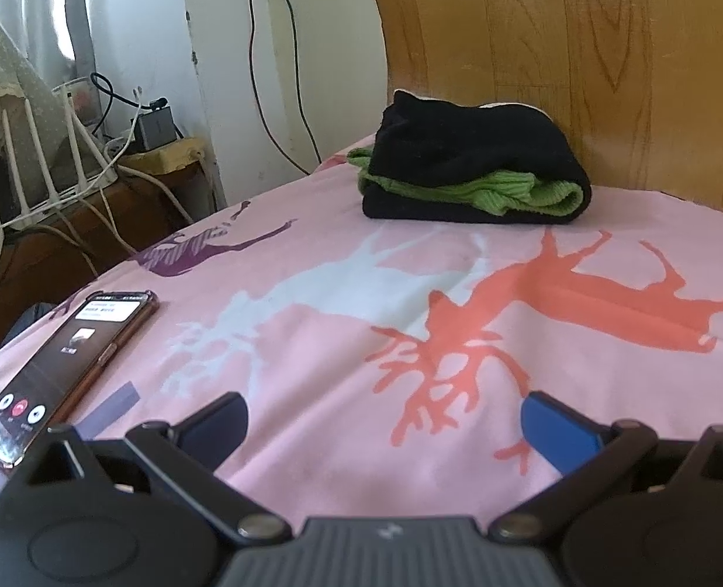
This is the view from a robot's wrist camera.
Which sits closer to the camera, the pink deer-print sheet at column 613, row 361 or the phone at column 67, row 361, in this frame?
The pink deer-print sheet
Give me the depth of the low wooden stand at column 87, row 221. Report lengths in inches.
20.4 in
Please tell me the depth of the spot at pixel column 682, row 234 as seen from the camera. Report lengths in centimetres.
26.4 cm
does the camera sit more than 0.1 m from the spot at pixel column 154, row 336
Yep
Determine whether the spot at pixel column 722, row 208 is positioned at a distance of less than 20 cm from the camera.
Nope
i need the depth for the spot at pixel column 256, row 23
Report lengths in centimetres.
57.1 cm
